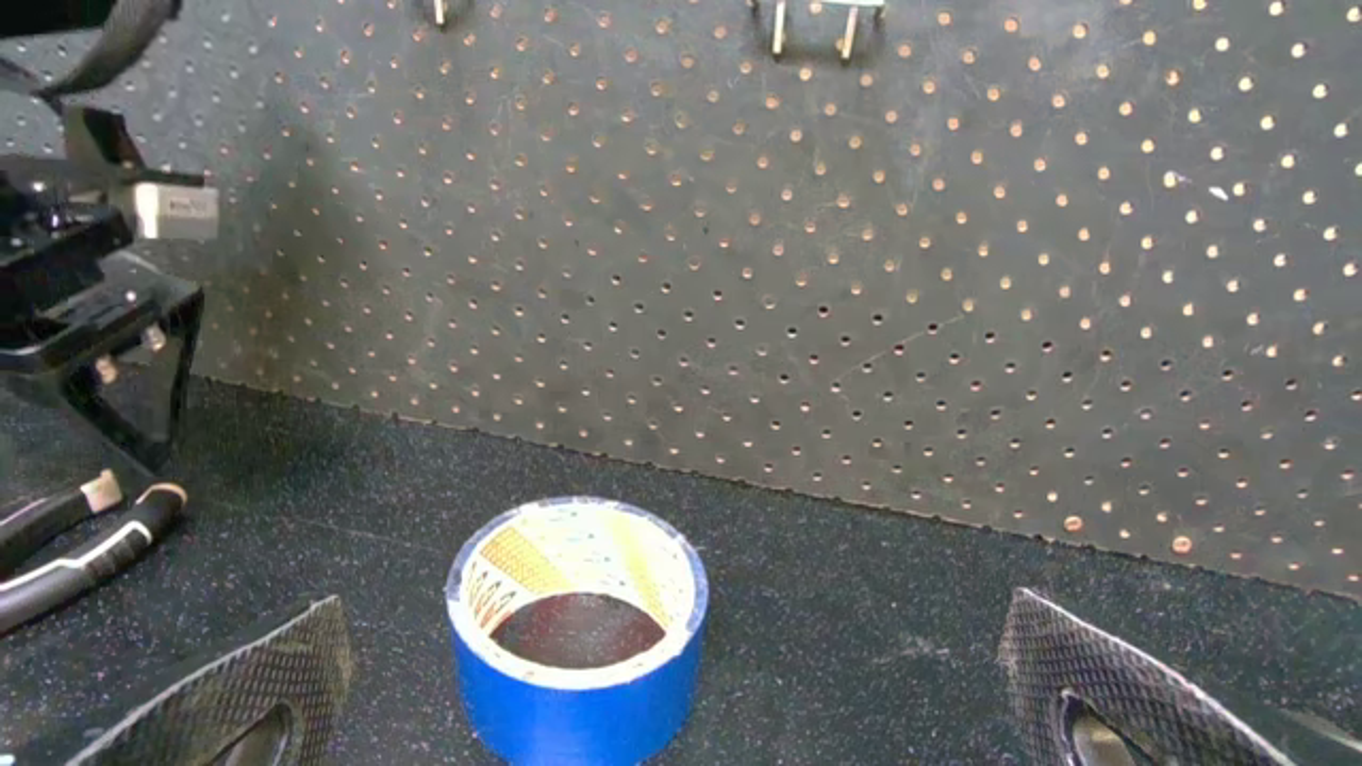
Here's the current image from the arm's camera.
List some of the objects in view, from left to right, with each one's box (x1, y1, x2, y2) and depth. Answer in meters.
- black pegboard: [98, 0, 1362, 596], 0.300 m
- blue tape roll: [447, 498, 709, 764], 0.213 m

